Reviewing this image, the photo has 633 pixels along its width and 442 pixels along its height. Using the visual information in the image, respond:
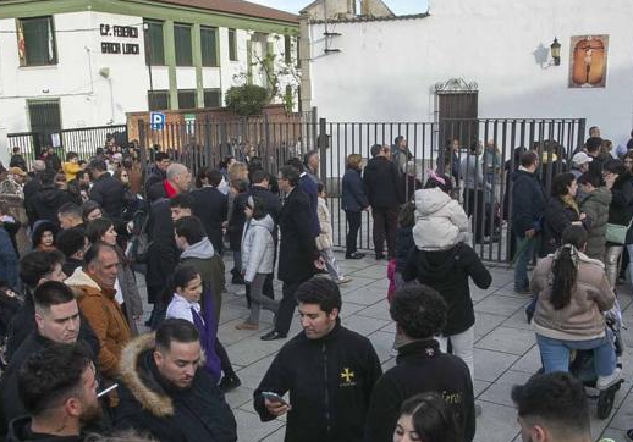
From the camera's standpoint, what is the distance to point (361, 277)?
10.6 metres

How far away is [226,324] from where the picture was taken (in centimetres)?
846

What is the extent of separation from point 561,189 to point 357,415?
4891mm

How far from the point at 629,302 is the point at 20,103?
2836 centimetres

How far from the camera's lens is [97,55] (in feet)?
102

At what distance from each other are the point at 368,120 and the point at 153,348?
714 inches

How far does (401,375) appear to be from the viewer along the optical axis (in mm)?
3222

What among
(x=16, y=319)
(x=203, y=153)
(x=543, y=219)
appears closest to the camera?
(x=16, y=319)

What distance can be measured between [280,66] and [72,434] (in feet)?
147

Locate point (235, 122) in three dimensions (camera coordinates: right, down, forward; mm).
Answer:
(-1692, -1953, 14838)

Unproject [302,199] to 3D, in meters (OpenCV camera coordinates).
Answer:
(-0.17, -0.20, 7.47)

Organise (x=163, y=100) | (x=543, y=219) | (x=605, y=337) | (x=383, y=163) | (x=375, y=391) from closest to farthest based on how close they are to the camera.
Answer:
(x=375, y=391) < (x=605, y=337) < (x=543, y=219) < (x=383, y=163) < (x=163, y=100)

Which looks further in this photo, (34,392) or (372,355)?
(372,355)

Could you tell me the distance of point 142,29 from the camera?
110 ft

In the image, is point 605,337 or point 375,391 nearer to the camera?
point 375,391

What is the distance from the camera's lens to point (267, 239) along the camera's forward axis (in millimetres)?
7889

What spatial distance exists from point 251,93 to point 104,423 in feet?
117

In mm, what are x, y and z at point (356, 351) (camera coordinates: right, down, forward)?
(188, 652, 3593)

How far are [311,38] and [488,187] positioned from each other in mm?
11159

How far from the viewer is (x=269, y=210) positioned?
8062mm

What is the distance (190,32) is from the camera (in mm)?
37866

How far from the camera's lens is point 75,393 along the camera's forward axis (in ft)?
8.25

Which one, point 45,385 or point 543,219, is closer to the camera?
point 45,385
